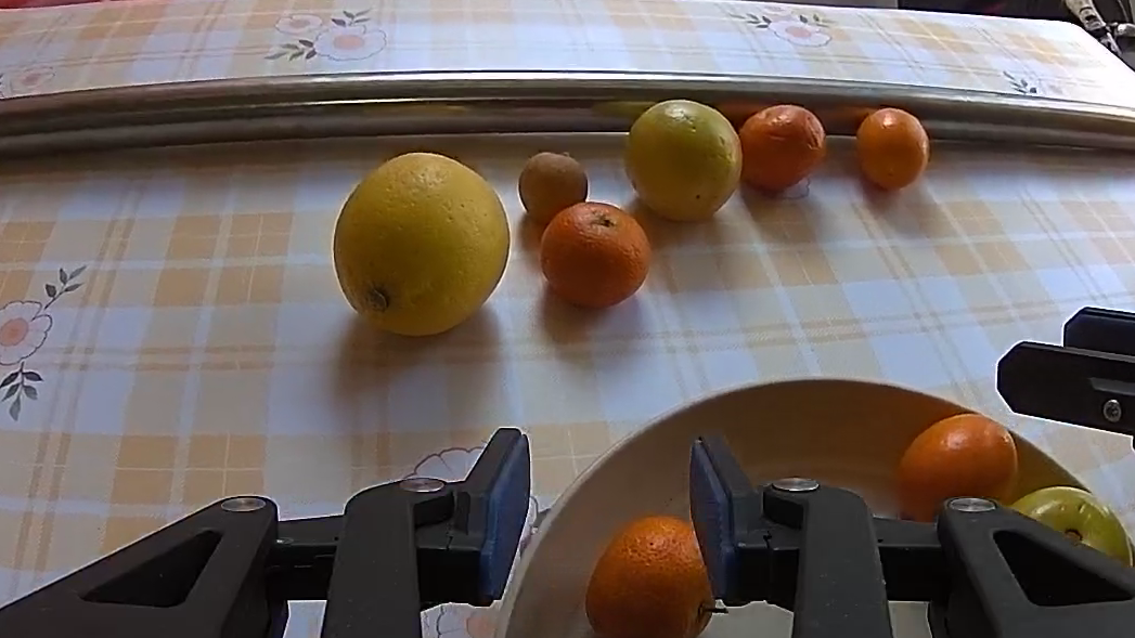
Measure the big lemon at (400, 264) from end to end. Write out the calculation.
Actual span ≈ 5.7 cm
Edge pixels: (355, 310), (483, 181)
Span in the image = √((483 - 355)² + (310 - 181)²) = 182 px
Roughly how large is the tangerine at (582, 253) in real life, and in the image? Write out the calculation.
Actual span ≈ 3.8 cm
Edge pixels: (539, 246), (648, 264)
Span in the image = √((648 - 539)² + (264 - 246)²) = 110 px
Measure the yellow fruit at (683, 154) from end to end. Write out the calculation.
Actual span ≈ 4.7 cm
Edge pixels: (683, 100), (683, 220)
Span in the image = 220 - 100 = 120 px
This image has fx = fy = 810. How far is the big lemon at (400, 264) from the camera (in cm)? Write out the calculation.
Depth = focal length · actual span / span in the image = 810 · 5.7 / 182 = 25.4 cm
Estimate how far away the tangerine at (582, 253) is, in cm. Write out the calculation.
Depth = focal length · actual span / span in the image = 810 · 3.8 / 110 = 28.0 cm
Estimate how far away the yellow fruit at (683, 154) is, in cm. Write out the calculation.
Depth = focal length · actual span / span in the image = 810 · 4.7 / 120 = 31.7 cm
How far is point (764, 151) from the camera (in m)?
0.33
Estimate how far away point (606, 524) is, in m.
0.20
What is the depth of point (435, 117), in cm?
33.5
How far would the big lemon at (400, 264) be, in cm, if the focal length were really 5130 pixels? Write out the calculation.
Depth = focal length · actual span / span in the image = 5130 · 5.7 / 182 = 160.7 cm
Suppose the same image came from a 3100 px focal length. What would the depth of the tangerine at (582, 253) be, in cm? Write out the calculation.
Depth = focal length · actual span / span in the image = 3100 · 3.8 / 110 = 107.1 cm
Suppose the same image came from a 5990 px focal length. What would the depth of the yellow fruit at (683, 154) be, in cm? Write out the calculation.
Depth = focal length · actual span / span in the image = 5990 · 4.7 / 120 = 234.6 cm
